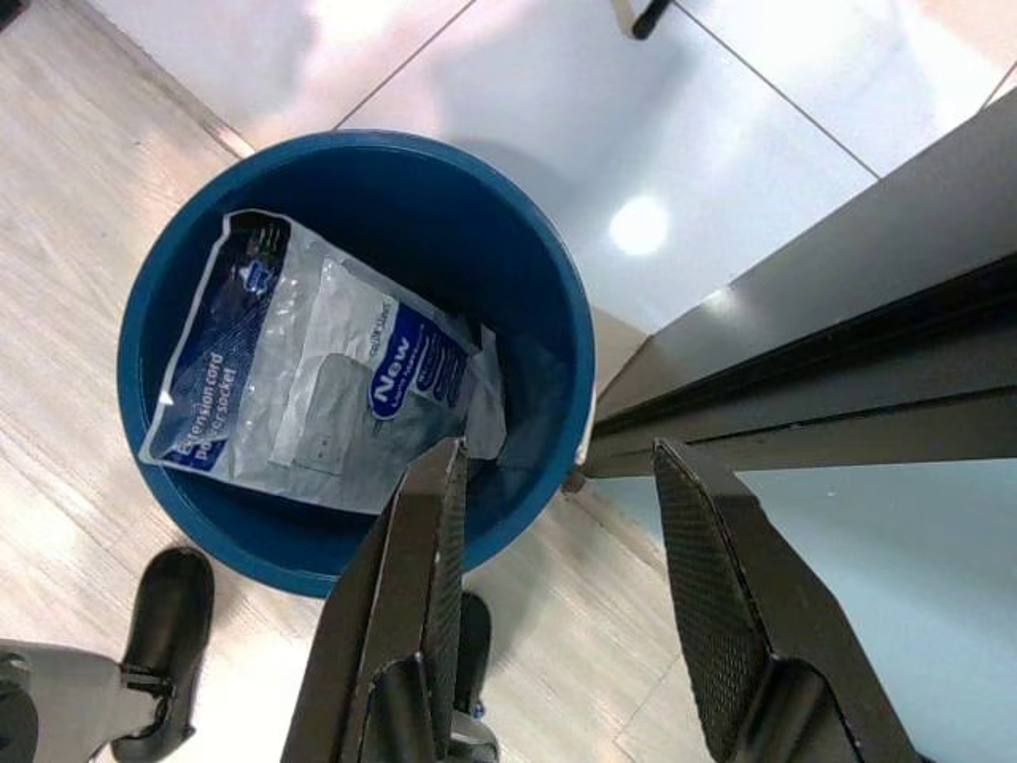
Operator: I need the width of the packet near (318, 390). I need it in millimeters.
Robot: 183 millimeters or so.
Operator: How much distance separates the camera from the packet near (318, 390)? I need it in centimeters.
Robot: The camera is 46.7 centimeters from the packet near (318, 390).
